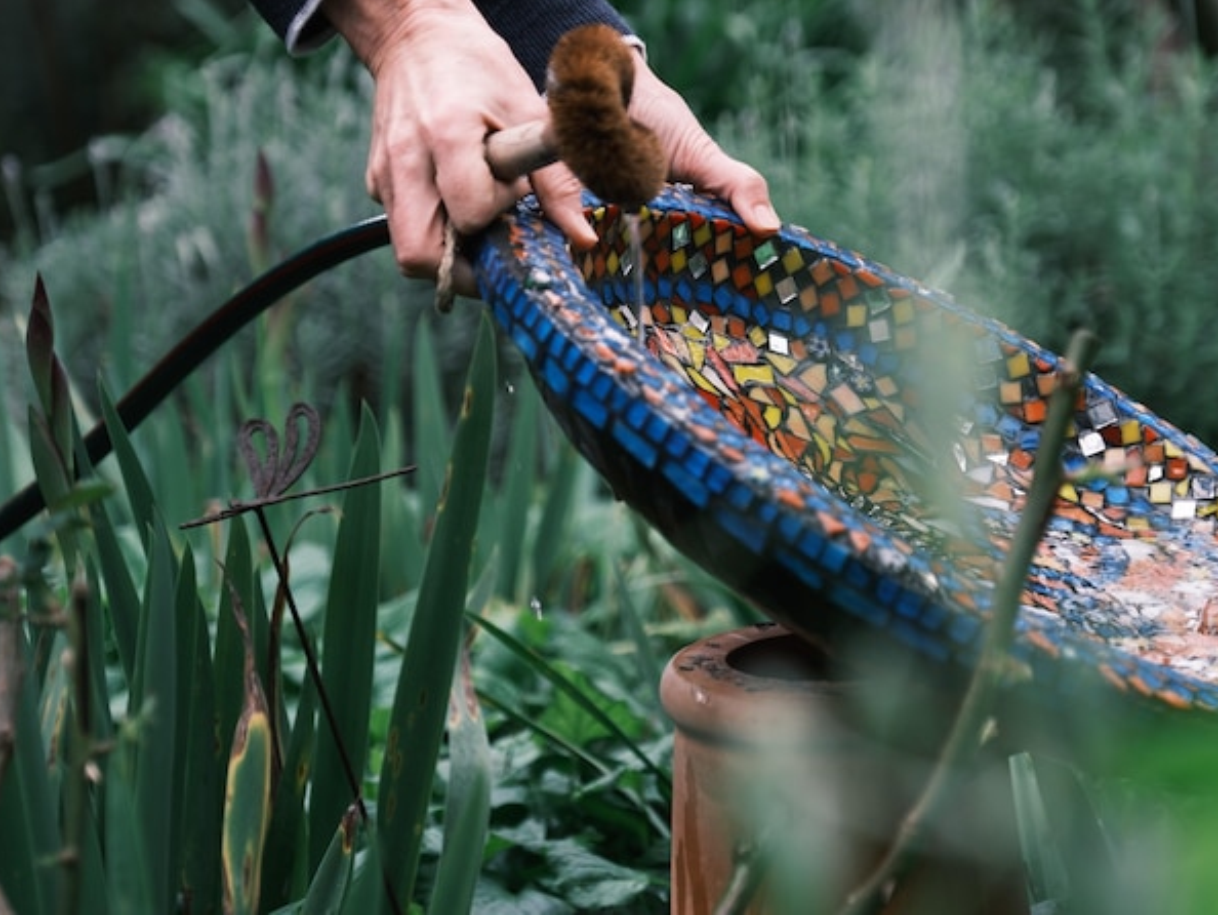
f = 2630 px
**Question:** Tell me if the brown bristle brush would slide into a 3 centimeters opening without touching the sides.
A. Yes B. No
**Answer:** B. No

**Question:** Planning a pinch grasp on the long green leaf @ x=347, y=643: how wide is it?
A. 2.6 centimeters B. 3.9 centimeters C. 5.8 centimeters
**Answer:** A. 2.6 centimeters

**Question:** camera to the long green leaf @ x=347, y=643 distance pls
A. 127.8 centimeters B. 207.0 centimeters C. 542.9 centimeters D. 335.3 centimeters
**Answer:** A. 127.8 centimeters

